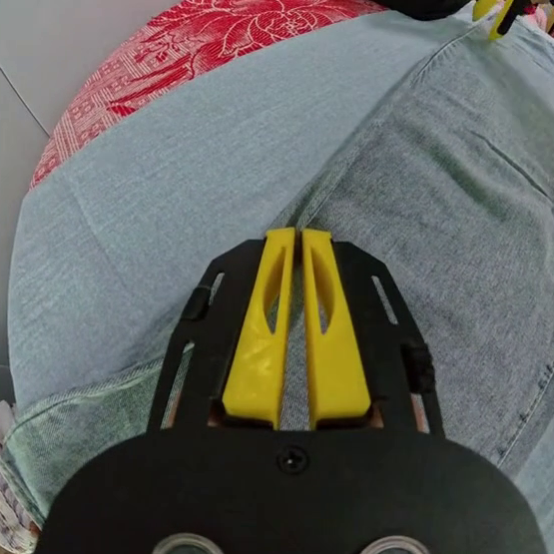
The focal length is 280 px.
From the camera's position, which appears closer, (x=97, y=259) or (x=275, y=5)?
(x=97, y=259)

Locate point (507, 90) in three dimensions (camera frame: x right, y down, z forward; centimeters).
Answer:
(31.3, -24.3, 24.4)

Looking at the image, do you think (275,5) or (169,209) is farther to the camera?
(275,5)

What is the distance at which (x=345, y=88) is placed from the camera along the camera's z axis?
0.752ft

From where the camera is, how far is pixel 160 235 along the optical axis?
0.603 feet

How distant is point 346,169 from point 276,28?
10.05 inches

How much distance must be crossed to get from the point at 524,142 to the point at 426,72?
0.14m

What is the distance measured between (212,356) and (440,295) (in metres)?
0.16

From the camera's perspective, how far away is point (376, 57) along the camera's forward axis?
25.0cm

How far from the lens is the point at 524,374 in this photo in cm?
14.9

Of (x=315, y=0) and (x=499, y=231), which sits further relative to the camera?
(x=315, y=0)

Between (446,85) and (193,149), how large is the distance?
0.29 meters

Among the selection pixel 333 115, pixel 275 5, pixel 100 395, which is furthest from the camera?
pixel 275 5

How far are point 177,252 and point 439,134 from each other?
0.25 m

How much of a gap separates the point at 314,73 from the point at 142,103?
17.9cm

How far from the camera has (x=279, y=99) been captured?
0.22 metres

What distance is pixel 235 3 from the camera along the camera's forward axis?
0.30 meters

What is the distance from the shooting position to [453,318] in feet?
0.54

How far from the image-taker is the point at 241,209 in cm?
18.9

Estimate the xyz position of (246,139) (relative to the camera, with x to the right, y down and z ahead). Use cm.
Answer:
(-2.6, -11.0, 20.8)

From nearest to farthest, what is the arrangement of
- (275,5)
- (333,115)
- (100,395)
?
(100,395)
(333,115)
(275,5)

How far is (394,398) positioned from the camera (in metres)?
0.06

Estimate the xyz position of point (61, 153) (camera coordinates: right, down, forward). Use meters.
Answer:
(-0.215, -0.113, 0.212)
